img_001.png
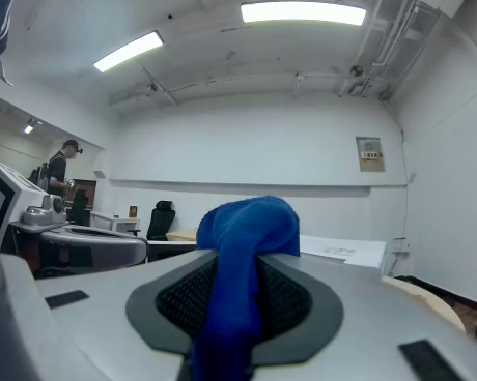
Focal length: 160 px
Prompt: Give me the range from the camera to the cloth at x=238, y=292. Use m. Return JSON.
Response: {"estimate_m": 0.09}

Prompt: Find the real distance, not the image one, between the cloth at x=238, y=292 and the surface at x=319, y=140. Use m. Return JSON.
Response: {"estimate_m": 2.34}

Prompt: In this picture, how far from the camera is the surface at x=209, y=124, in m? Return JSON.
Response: {"estimate_m": 2.47}

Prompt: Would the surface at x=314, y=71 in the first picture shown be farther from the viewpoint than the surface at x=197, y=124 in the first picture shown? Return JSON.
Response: {"estimate": false}

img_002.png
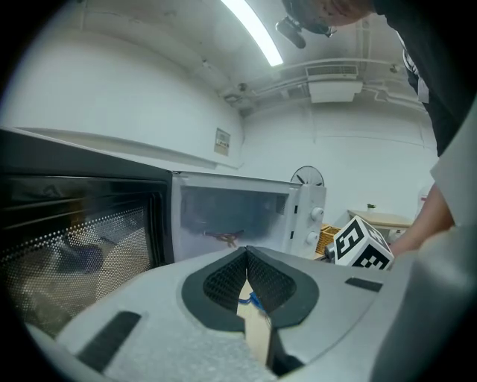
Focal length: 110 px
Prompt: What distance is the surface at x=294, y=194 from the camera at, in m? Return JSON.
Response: {"estimate_m": 0.31}

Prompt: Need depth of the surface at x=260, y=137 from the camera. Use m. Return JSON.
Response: {"estimate_m": 2.44}

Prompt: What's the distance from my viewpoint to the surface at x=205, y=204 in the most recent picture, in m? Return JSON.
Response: {"estimate_m": 0.50}

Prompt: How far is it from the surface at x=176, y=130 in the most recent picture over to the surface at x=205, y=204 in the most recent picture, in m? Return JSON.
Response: {"estimate_m": 1.62}

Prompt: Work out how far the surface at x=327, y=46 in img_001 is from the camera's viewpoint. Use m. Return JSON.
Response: {"estimate_m": 1.38}

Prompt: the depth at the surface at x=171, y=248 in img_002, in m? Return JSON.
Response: {"estimate_m": 0.21}

